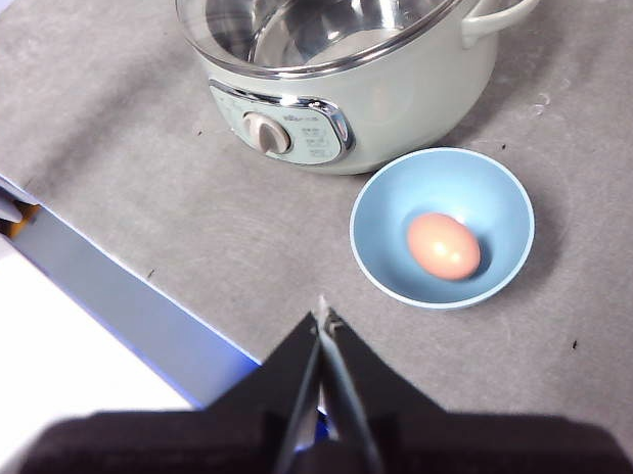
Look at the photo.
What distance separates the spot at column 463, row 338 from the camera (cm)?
32.9 centimeters
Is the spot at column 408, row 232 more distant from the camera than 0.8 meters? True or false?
False
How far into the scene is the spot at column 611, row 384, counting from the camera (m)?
0.293 meters
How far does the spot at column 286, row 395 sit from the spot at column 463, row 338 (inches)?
10.7 inches
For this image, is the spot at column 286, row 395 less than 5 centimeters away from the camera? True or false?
False
